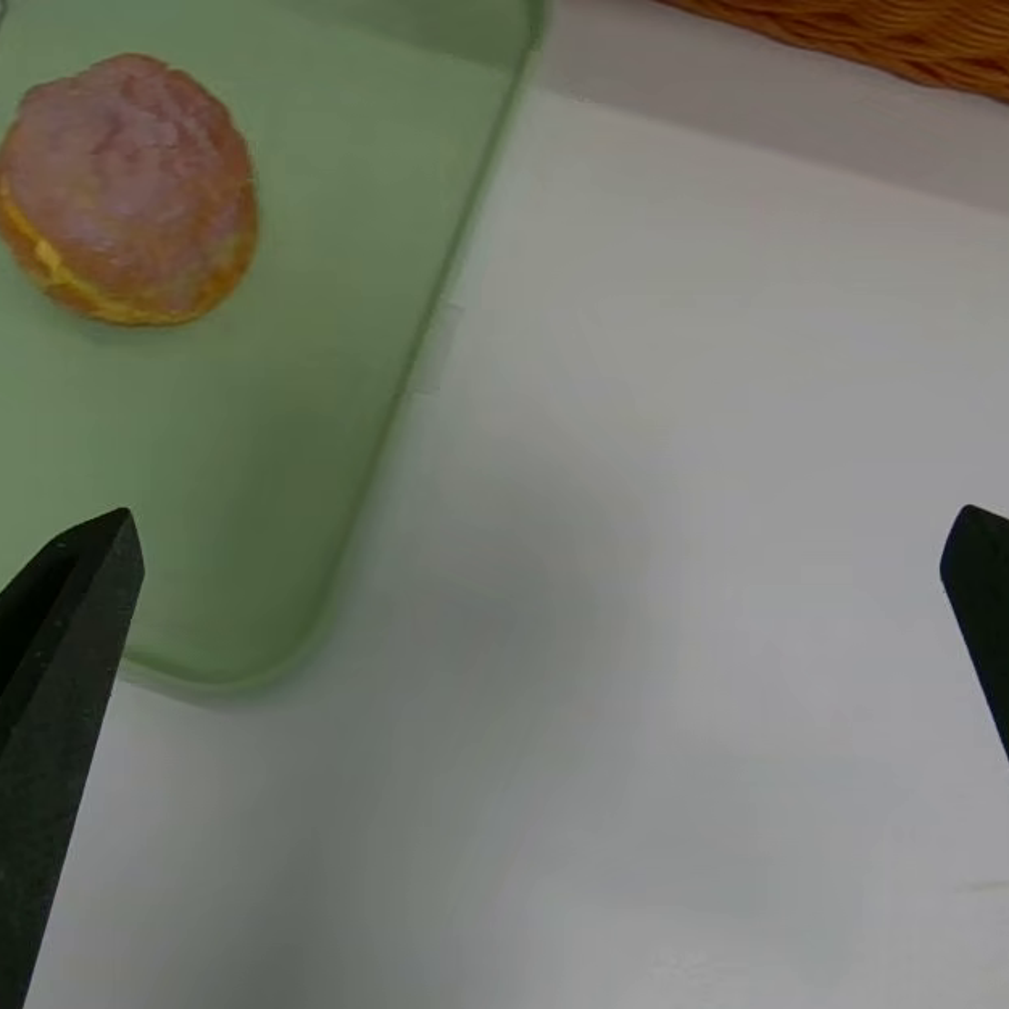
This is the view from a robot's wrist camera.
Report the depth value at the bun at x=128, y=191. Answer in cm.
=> About 28.1 centimetres.
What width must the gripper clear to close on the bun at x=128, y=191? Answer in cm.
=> About 7.4 centimetres.
